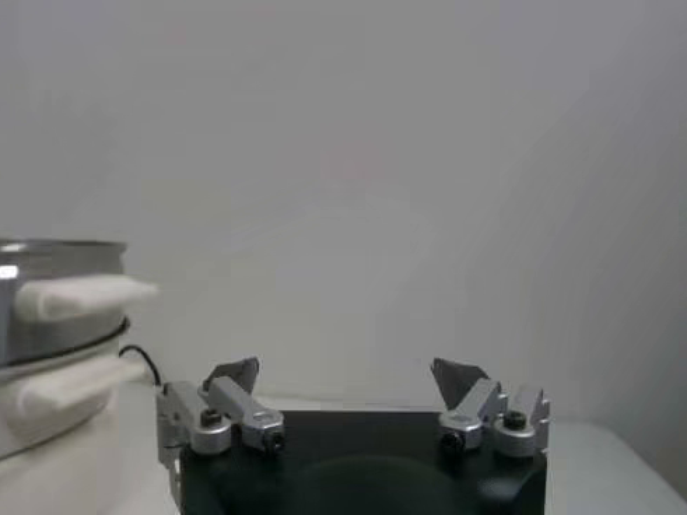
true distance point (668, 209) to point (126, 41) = 77 cm
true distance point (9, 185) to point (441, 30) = 69 cm
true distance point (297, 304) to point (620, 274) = 43 cm
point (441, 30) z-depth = 60 cm
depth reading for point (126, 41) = 66 cm
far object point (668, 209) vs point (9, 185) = Point (9, 185)
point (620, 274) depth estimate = 59 cm
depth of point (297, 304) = 65 cm
